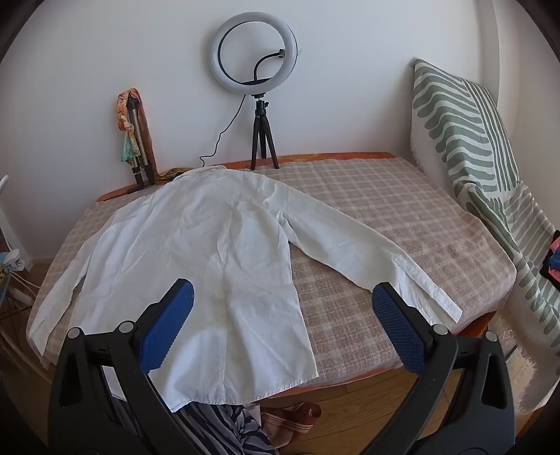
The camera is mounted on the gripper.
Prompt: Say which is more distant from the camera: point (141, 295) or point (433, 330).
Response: Point (141, 295) is further away.

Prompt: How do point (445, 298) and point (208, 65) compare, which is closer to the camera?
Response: Point (445, 298), by the look of it.

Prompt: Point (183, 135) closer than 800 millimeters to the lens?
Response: Yep.

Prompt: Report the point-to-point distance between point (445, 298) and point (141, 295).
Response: My estimate is 464 millimeters.

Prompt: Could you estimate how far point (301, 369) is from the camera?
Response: About 194 millimeters from the camera.

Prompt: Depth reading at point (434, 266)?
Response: Estimated at 292 millimeters.

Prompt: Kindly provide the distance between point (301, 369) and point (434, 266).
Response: approx 269 millimeters

